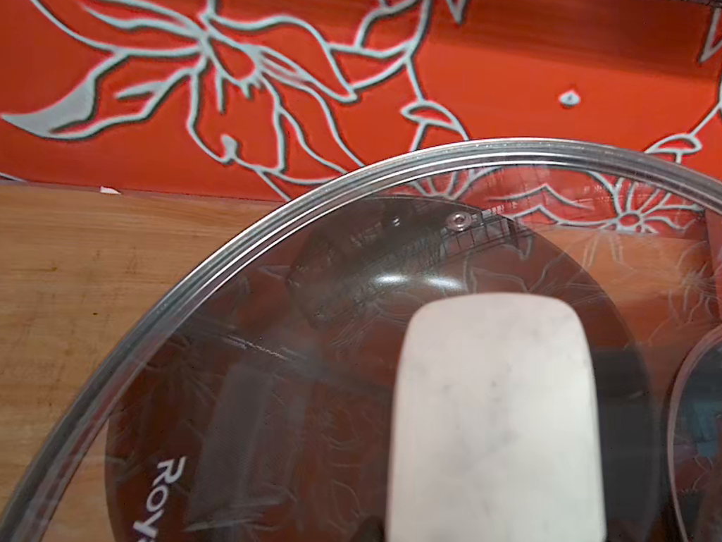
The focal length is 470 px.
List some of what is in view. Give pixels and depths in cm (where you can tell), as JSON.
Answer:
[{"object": "pot lid", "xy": [247, 379]}, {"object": "handle", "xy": [496, 473], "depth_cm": 7.9}]

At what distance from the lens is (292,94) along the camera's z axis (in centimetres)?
47.1

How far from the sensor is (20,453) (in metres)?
0.37

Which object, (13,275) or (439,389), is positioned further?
(13,275)

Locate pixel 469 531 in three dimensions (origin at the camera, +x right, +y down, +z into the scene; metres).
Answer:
(0.018, 0.041, 0.077)

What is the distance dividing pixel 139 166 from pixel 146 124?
0.162 ft

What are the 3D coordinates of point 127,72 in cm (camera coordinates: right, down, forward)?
(-19.0, -16.0, 48.1)

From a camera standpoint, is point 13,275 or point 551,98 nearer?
point 551,98

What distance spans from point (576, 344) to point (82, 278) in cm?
46.4

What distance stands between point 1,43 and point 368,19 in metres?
0.29

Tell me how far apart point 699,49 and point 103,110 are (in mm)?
552

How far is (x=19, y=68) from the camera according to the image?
49.2 cm

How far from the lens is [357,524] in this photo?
134 mm

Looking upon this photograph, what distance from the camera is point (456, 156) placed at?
7.56 inches

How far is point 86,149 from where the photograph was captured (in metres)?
0.54

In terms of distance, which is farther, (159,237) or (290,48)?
(159,237)

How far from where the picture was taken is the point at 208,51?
1.500 feet

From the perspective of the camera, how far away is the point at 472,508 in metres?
0.08
